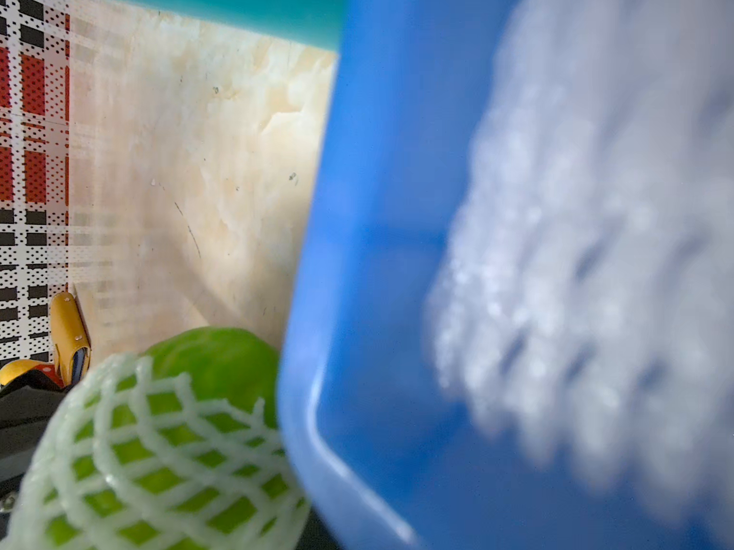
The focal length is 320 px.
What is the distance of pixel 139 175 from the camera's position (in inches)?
9.16

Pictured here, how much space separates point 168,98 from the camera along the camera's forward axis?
0.19m

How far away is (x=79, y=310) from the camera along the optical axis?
1.294 feet

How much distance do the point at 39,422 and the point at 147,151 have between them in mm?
169

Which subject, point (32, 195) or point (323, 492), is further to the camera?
point (32, 195)

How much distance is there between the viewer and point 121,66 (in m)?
0.25

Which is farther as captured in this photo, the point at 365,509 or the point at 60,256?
the point at 60,256

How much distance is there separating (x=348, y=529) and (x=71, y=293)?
0.53 meters

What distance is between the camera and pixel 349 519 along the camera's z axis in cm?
6.5

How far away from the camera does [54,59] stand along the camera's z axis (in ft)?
1.33

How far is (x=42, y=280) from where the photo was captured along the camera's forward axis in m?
0.47

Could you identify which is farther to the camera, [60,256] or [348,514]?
[60,256]

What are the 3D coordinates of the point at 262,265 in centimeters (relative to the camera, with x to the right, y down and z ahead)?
(-4.7, -0.4, 14.1)

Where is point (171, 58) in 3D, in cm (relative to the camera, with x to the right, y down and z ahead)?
(-12.1, -12.5, 18.7)

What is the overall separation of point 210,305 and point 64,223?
1.617 feet

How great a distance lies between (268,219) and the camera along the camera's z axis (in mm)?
136

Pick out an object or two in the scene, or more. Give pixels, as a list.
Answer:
- blue bin [379,231]

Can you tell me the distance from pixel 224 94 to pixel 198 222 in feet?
0.21
